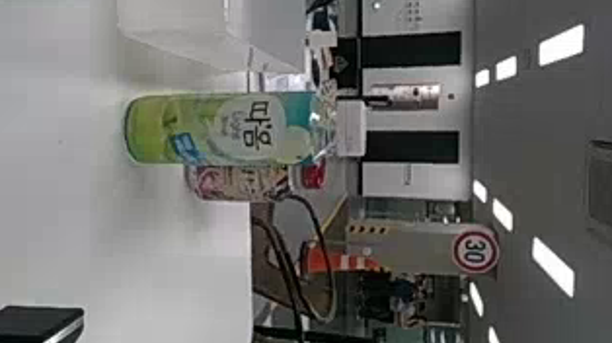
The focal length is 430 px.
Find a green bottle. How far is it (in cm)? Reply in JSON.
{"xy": [248, 129], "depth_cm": 30.3}
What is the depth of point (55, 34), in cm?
27.3
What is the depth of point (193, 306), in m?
0.454
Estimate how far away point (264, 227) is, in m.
1.523
